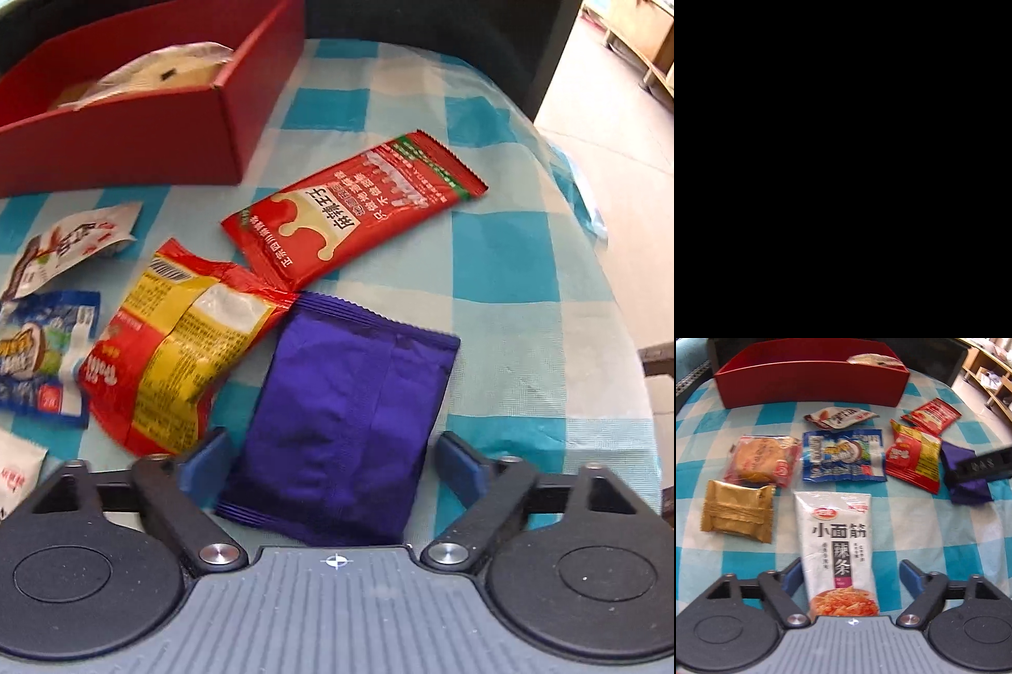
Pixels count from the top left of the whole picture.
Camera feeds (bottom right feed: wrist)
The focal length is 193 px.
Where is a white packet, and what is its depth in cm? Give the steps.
Position in the image: (838, 545)
Opposite edges: (801, 556), (871, 551)
Size in the image = sqrt((871 - 801)**2 + (556 - 551)**2) = 70 px
Actual size ~ 5.7 cm
Depth = focal length * actual size / size in the image = 193 * 5.7 / 70 = 15.7 cm
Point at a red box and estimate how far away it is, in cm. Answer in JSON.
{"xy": [810, 384], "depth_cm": 21.9}
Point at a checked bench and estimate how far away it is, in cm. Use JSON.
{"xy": [967, 540], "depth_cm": 19.4}
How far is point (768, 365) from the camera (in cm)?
17.6
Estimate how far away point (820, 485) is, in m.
0.191
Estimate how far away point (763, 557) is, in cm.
15.4
